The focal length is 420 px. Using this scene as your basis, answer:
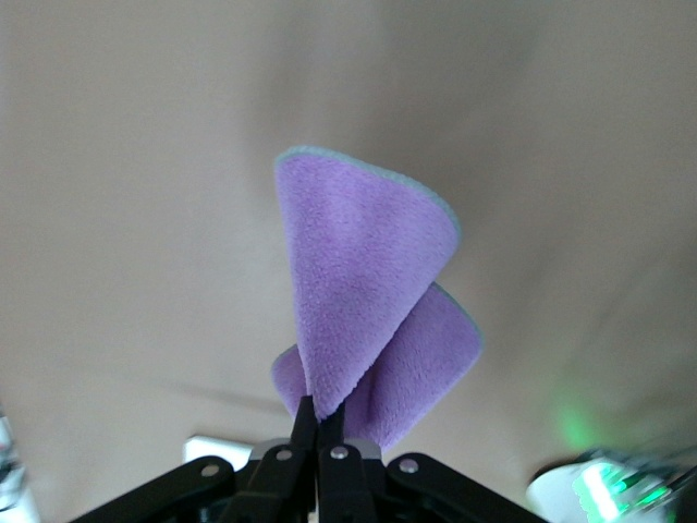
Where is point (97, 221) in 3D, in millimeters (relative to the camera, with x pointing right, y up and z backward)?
(-278, 45, -458)

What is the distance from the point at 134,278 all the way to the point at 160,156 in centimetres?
16.4

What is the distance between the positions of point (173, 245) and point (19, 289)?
22.4cm

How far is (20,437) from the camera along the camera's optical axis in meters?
0.691

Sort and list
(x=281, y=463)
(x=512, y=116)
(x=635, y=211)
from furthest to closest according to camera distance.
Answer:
(x=635, y=211) → (x=512, y=116) → (x=281, y=463)

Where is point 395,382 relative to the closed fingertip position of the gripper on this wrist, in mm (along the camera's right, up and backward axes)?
(30, 8, -17)

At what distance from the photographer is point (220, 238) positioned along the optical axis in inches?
18.17

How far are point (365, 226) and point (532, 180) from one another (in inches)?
11.75

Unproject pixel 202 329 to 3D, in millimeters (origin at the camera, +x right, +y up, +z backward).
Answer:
(-190, -84, -534)

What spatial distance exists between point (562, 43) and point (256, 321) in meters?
0.426

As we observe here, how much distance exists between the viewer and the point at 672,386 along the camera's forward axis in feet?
1.802

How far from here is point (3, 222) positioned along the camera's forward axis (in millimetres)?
467

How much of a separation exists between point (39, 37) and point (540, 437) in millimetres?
767

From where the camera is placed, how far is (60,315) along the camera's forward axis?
0.536 metres

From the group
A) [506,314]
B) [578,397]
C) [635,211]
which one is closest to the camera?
[635,211]

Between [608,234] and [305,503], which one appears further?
[608,234]

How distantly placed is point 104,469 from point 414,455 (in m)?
0.817

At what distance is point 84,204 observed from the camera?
448 mm

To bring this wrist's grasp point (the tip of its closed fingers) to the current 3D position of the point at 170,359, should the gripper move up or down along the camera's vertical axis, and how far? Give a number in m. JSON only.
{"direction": "down", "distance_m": 0.070}

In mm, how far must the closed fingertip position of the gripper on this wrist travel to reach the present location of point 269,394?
457

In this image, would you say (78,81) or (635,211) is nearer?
(78,81)

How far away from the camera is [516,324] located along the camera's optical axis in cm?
51.2

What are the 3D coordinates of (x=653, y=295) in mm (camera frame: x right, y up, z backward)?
(345, -37, -475)

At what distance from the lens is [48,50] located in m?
0.369

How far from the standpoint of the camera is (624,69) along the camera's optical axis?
1.152ft

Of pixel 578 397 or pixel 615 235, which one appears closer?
pixel 615 235

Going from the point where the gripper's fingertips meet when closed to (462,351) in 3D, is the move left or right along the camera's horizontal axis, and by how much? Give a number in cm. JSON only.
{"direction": "right", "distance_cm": 6.1}
